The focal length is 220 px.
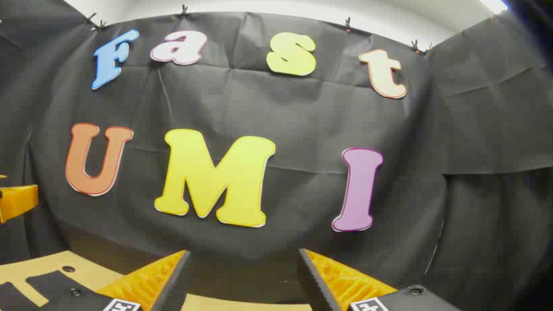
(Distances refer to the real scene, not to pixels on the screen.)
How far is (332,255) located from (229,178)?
45.5cm

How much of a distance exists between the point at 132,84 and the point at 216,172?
56.0 centimetres

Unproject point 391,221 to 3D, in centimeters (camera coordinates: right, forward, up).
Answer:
(43.2, 69.2, -26.3)

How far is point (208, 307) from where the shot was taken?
0.53 m

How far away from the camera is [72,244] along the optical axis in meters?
0.50

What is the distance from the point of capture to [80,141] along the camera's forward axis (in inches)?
23.55

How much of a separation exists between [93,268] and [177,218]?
0.45 metres

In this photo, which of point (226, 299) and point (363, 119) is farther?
point (363, 119)

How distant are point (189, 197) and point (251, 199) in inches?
7.82

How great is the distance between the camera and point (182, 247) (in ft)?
1.92

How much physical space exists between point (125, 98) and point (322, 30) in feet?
3.15

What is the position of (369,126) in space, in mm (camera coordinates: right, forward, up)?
(354, 766, 127)

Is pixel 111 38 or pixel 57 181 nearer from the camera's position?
pixel 57 181

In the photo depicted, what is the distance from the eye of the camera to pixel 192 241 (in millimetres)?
594

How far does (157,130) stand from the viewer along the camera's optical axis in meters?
0.67

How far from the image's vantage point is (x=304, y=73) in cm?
82.5

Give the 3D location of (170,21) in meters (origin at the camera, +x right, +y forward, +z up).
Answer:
(-0.501, 0.816, 0.793)

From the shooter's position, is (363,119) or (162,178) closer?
(162,178)

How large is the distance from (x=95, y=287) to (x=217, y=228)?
499 millimetres

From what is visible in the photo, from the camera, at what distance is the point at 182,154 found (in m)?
0.67

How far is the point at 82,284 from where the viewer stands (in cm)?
36.4
